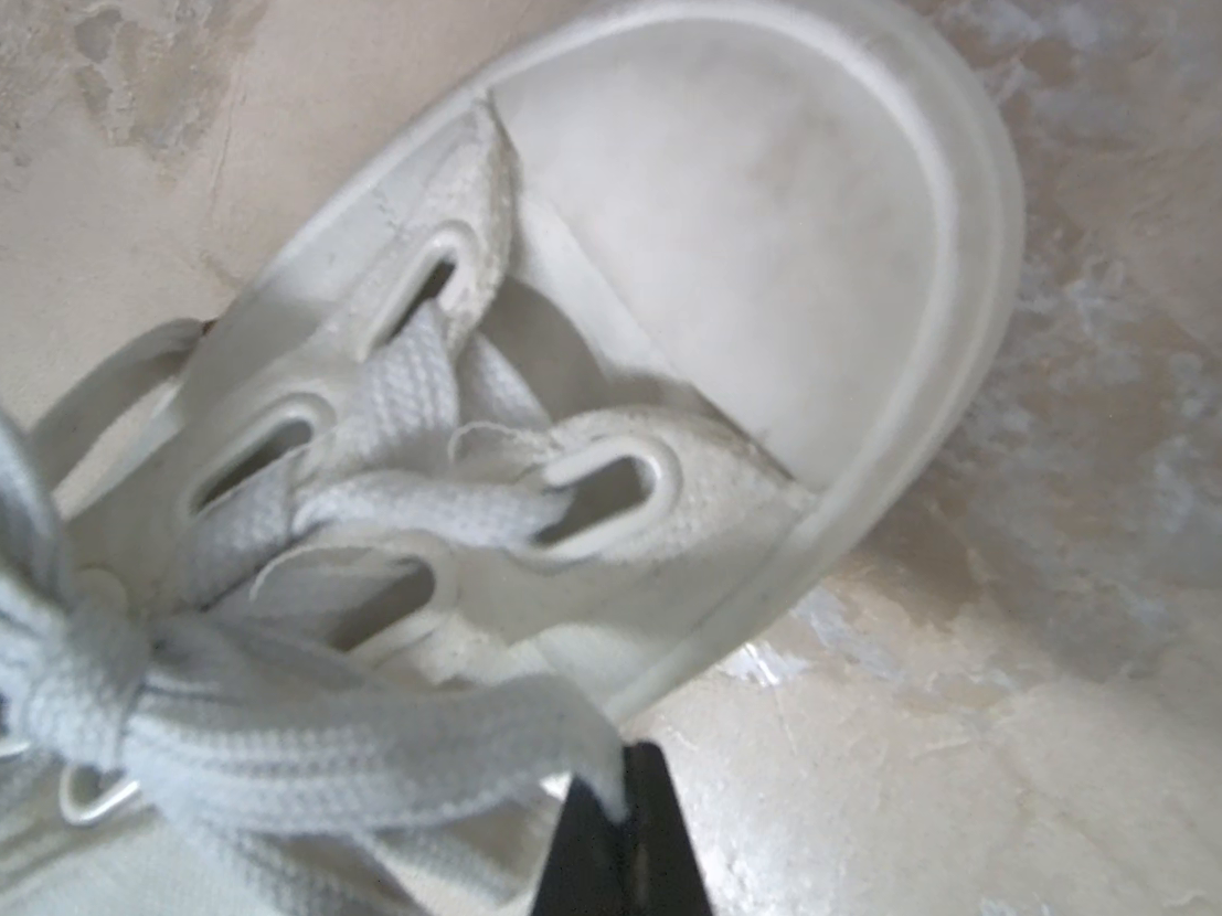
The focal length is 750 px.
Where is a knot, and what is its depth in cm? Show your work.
Location: (82, 680)
Endpoints: (31, 669), (137, 698)
Apparent size = √((137 - 31)² + (698 - 669)²) = 110 px
Real size ≈ 1.2 cm
Depth = focal length × real size / apparent size = 750 × 1.2 / 110 = 8.2 cm
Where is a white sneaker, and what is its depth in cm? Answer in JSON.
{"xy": [244, 684], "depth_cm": 8.5}
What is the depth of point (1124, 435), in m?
0.124
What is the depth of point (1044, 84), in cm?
12.6
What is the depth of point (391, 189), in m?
0.114
